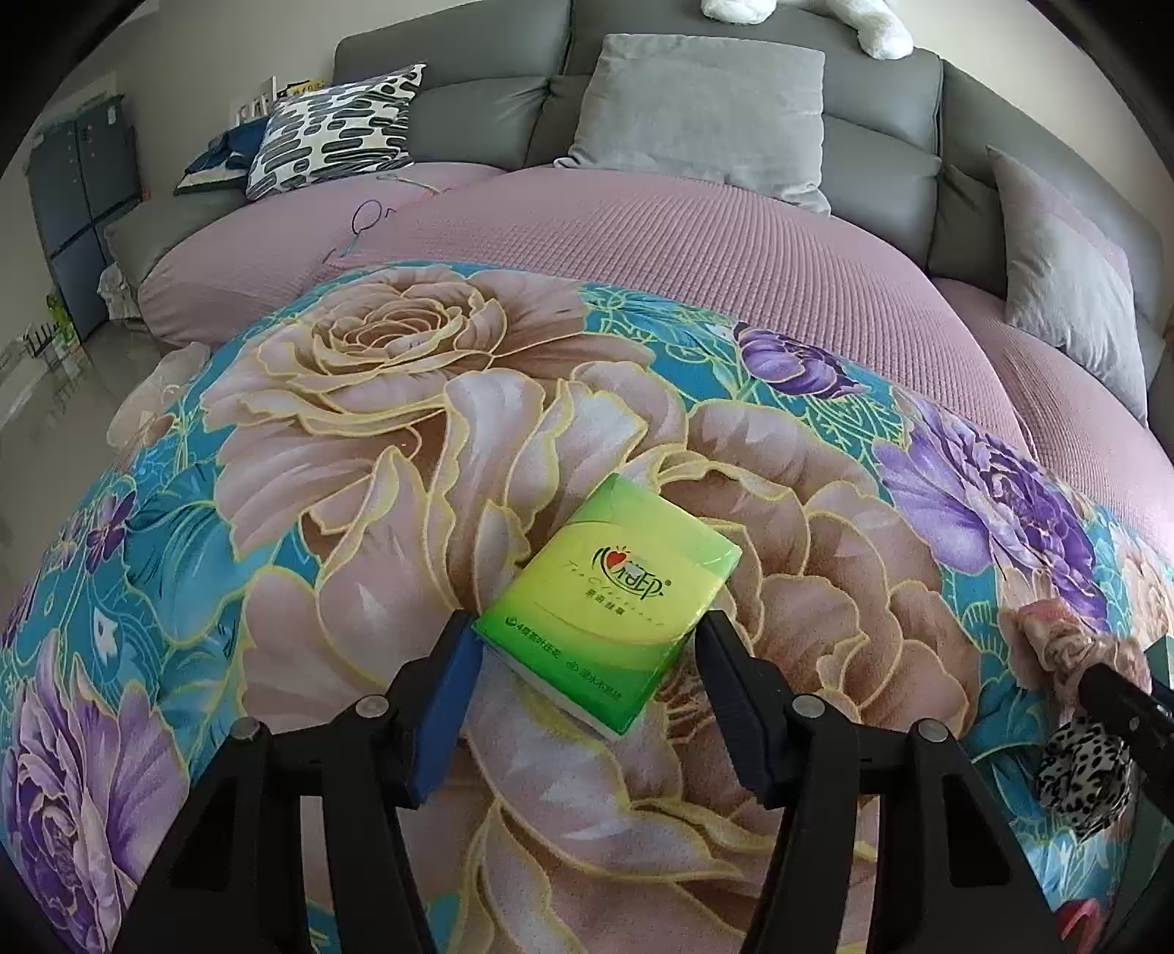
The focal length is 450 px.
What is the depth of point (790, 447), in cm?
18.0
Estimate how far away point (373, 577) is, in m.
0.131
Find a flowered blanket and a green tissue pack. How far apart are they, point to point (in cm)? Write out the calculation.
Flowered blanket: at (353, 470), depth: about 15.5 cm
Green tissue pack: at (613, 610), depth: about 11.0 cm
Difference in the image plane: about 10.3 cm
Depth difference = 15.5 - 11.0 = 4.5 cm
Distance = sqrt(difference in the image plane^2 + depth difference^2) = sqrt(10.3^2 + 4.5^2) = 11.2 cm
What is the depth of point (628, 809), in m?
0.099
